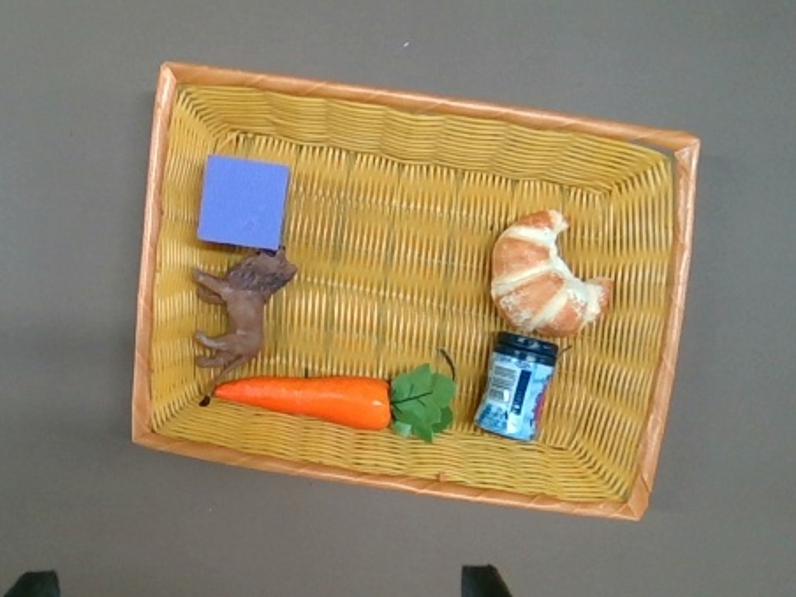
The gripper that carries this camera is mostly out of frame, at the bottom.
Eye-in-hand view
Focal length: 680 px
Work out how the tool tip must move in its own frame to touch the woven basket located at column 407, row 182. right by 94 millimetres / up by 133 millimetres / forward by 398 millimetres
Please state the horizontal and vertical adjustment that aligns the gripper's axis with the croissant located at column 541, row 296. right by 186 millimetres / up by 45 millimetres
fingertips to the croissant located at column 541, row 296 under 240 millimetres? no
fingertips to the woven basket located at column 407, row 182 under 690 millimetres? yes
